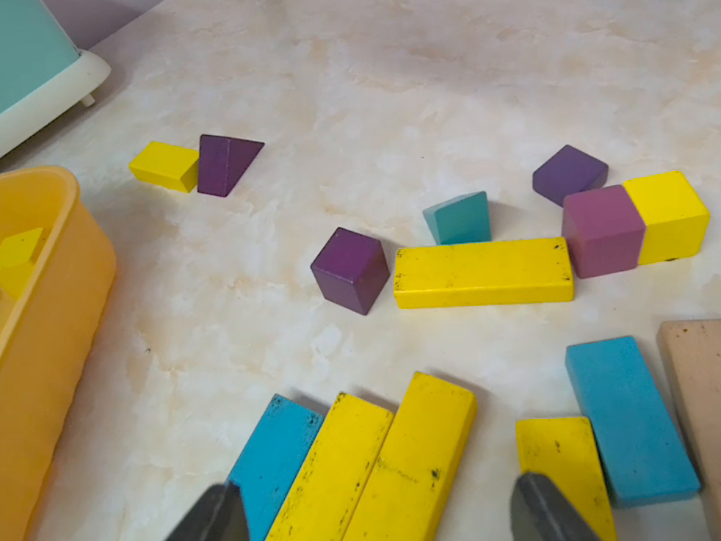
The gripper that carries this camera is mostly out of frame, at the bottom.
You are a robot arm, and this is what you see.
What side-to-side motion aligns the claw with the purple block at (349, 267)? left: 1.7 cm
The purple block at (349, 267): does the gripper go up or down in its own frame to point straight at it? down
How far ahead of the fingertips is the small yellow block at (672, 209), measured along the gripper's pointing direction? roughly 15.5 cm
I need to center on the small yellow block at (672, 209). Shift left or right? right
